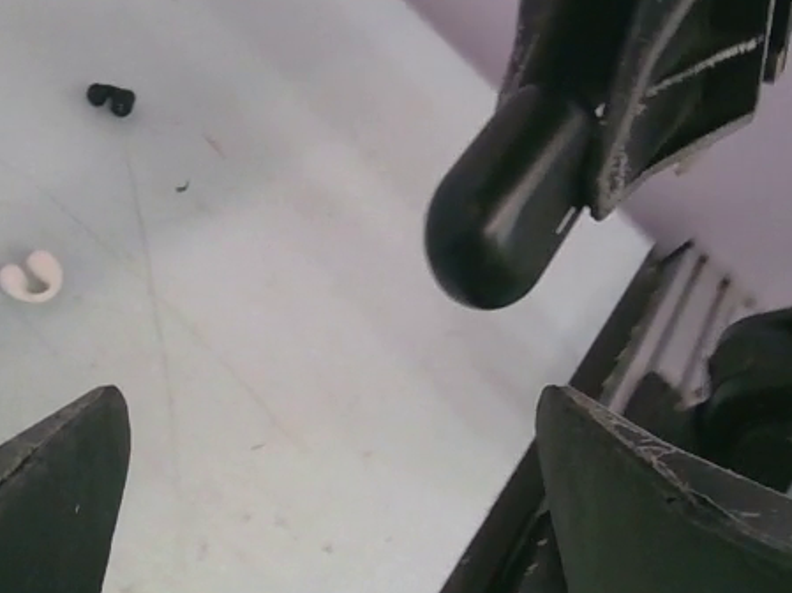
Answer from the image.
(1) Checking alignment with the white earbud near x=41, y=263: does the arm go left or right?
Solution: left
(2) Camera-to-white earbud near x=41, y=263 range (inches)? Roughly is fine.
Solution: about 14 in
